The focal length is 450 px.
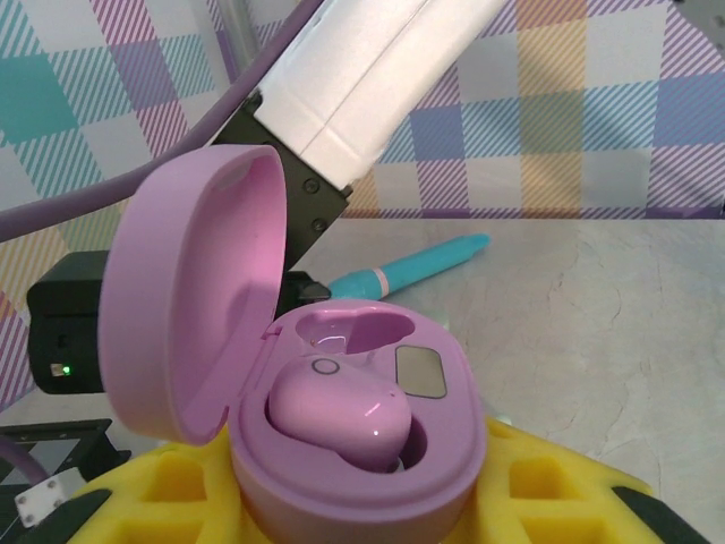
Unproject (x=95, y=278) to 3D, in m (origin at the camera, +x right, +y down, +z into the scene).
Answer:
(-0.117, 0.002, 0.198)

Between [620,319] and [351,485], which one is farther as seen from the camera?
[620,319]

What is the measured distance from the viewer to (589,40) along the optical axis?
58.6cm

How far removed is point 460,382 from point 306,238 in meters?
0.126

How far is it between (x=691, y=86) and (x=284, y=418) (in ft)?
2.340

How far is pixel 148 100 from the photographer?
0.667 m

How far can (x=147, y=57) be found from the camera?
2.173ft

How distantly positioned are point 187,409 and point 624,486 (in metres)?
0.062

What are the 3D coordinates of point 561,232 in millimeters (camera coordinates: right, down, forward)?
(279, -55, 601)

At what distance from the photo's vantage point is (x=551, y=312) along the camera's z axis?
17.83 inches

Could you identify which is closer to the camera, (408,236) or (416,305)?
(416,305)

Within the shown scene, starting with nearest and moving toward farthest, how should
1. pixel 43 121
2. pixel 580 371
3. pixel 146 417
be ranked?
1. pixel 146 417
2. pixel 580 371
3. pixel 43 121

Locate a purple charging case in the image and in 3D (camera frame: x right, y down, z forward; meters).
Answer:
(357, 502), at (0.000, 0.027, 0.053)

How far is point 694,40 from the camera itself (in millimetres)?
540

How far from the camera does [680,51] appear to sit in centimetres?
55.1

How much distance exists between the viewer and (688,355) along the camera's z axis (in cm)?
36.6

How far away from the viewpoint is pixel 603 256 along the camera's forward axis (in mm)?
527

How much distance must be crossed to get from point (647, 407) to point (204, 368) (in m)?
0.362
